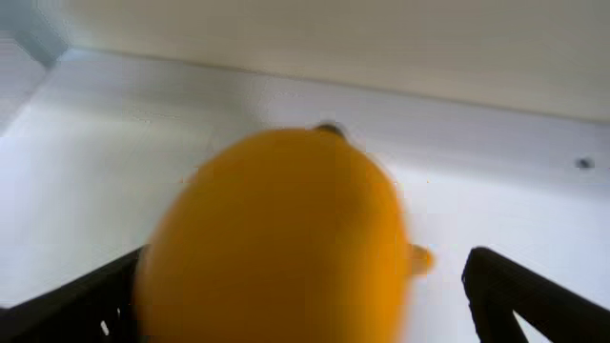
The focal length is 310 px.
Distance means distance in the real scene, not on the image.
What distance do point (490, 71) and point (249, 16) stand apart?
0.15 meters

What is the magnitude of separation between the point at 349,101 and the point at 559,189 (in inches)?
5.34

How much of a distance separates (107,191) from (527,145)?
26.5 cm

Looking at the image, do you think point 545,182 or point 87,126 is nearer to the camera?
point 545,182

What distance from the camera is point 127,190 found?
0.19 meters

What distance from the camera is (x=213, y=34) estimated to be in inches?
8.21

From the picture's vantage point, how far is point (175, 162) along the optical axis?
0.20m

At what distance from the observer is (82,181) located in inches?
7.77

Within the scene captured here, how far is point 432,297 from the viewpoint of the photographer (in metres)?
0.15

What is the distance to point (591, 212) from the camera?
0.17 metres

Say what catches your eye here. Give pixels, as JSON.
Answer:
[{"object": "orange-yellow round toy", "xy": [276, 237]}]

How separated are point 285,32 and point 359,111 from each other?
0.07 meters

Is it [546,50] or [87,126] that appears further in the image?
[87,126]

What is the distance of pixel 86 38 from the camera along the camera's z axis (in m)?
0.24

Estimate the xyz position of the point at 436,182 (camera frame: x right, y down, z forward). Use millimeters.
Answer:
(82, 6, 183)

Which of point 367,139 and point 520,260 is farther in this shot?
point 367,139

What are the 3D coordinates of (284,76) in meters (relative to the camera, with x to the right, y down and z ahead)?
(-0.010, -0.070, 0.227)

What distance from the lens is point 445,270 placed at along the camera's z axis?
0.16m
